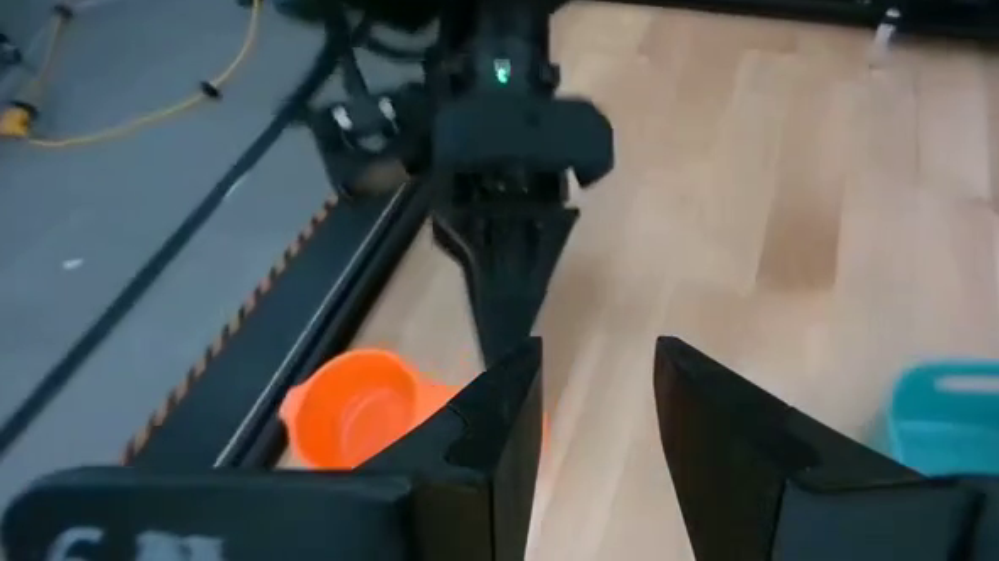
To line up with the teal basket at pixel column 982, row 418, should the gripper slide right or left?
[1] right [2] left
[1] right
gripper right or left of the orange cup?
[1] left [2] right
[2] right
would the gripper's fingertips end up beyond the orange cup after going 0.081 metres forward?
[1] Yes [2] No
[2] No
